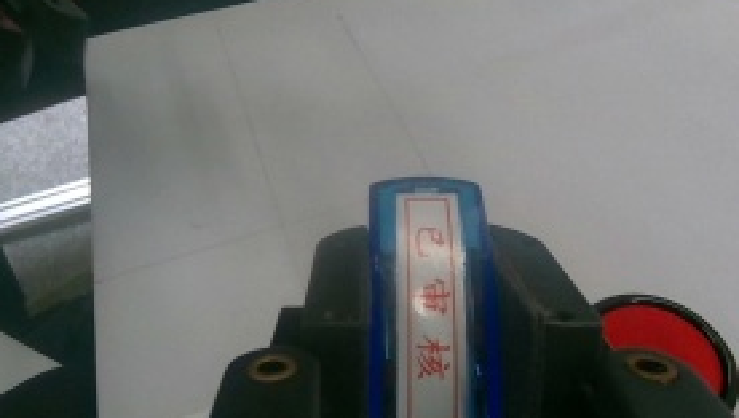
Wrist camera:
[request] Estimate the true distance between the spot at x=705, y=400 and the spot at x=627, y=384. Tell me briefly.
[reply] Looks like 0.008 m.
[request] the depth at the spot at x=678, y=151? Answer in a sentence.
[reply] I'd estimate 0.345 m.
[request] Find the distance between the spot at x=705, y=400 and the camera. Answer in a sentence.
[reply] It's about 0.063 m away.
[request] Where along the depth axis is the spot at x=619, y=79, counting from the camera? Tell me briefly.
[reply] 0.392 m from the camera.
[request] Could you work out the distance between the spot at x=400, y=54 and the spot at x=678, y=151? Answer in a sentence.
[reply] My estimate is 0.198 m.
[request] Estimate how far from the lens the spot at x=627, y=384 is. Tell me briefly.
[reply] Estimated at 0.065 m.
[request] Of the two, the spot at x=488, y=349 and the spot at x=732, y=290, which is closest to the camera? Answer in a sentence.
[reply] The spot at x=488, y=349 is in front.
[request] Looking at this photo, what's the depth of the spot at x=400, y=54? Answer in a sentence.
[reply] Its depth is about 0.431 m.
